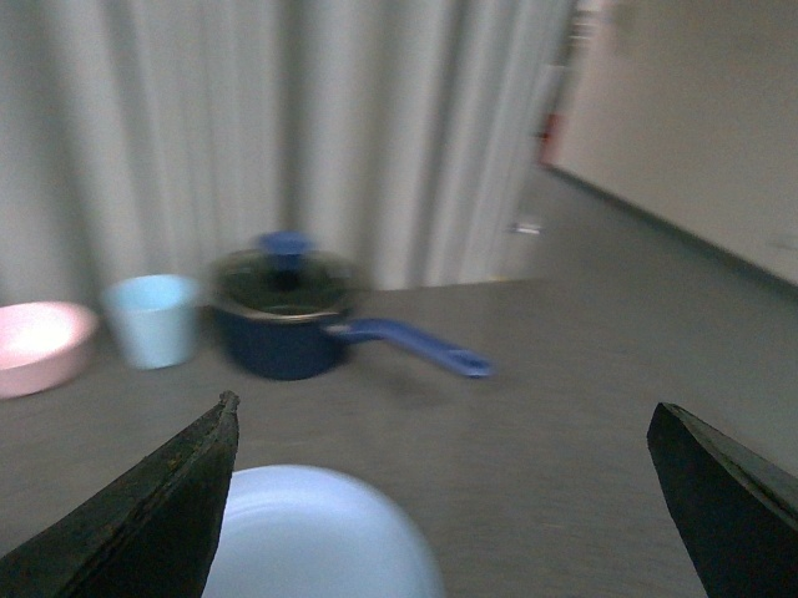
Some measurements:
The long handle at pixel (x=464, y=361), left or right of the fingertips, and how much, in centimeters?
Something like 5.2 cm right.
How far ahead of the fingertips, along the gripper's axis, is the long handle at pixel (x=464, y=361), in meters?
0.300 m forward.
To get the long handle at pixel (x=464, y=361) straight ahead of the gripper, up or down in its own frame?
Move down.
